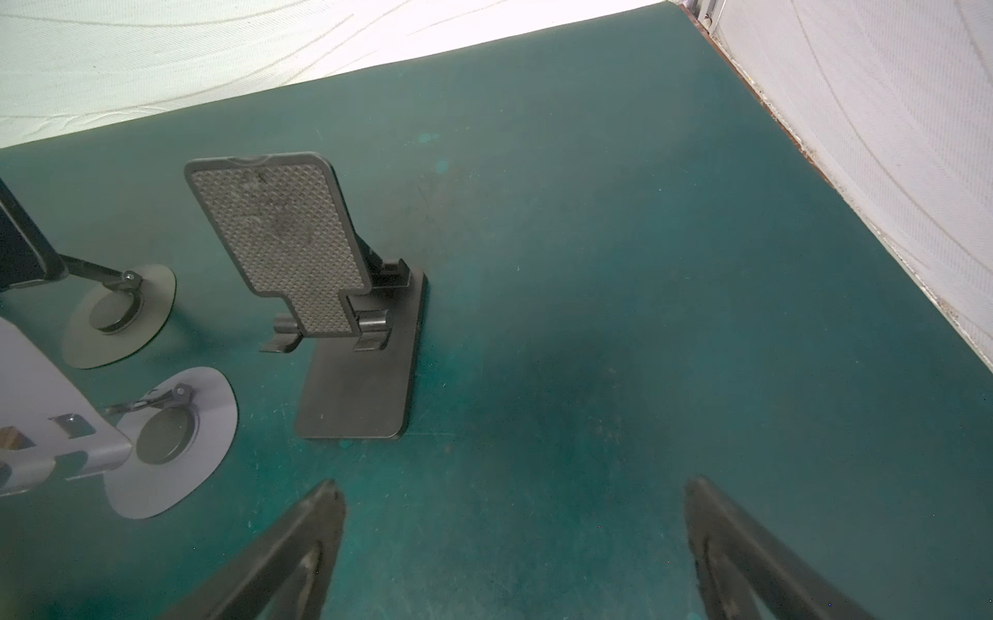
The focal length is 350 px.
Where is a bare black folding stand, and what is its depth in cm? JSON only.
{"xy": [270, 201], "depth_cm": 16.0}
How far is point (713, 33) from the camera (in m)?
0.436
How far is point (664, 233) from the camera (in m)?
0.268
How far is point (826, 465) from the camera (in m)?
0.192
